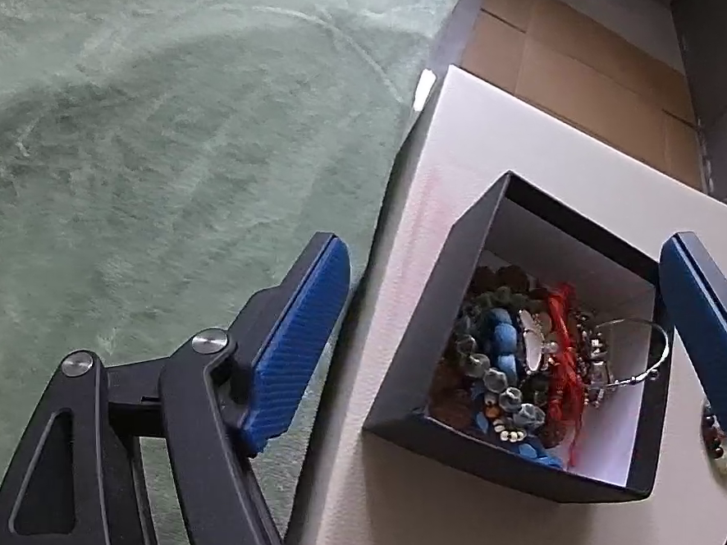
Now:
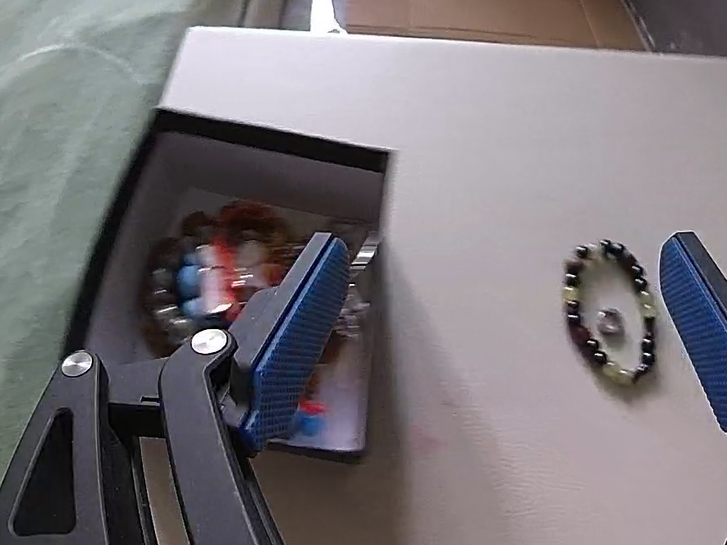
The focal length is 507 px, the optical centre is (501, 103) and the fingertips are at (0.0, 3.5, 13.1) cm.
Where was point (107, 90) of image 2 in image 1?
[365, 94]
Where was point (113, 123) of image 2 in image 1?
[370, 132]
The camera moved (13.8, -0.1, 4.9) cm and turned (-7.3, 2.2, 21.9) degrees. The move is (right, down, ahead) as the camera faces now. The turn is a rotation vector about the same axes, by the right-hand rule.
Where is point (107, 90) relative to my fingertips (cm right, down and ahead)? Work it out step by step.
Match in image 1: (365, 94)
Lens distortion: too large to triangulate
Estimated depth ≈ 22.9 cm
Right of the camera ≈ -22.9 cm
Down from the camera ≈ -0.7 cm
Offset = (right, down, depth) − fingertips = (-22.9, -0.7, 22.9) − (0.0, 3.5, 13.1) = (-22.9, -4.2, 9.8) cm
Between the fingers? no
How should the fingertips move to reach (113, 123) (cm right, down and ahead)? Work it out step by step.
Match in image 1: (370, 132)
Lens distortion: too large to triangulate
Estimated depth ≈ 21.9 cm
Right of the camera ≈ -21.4 cm
Down from the camera ≈ 1.1 cm
Offset = (right, down, depth) − fingertips = (-21.4, 1.1, 21.9) − (0.0, 3.5, 13.1) = (-21.4, -2.4, 8.8) cm
Between the fingers? no
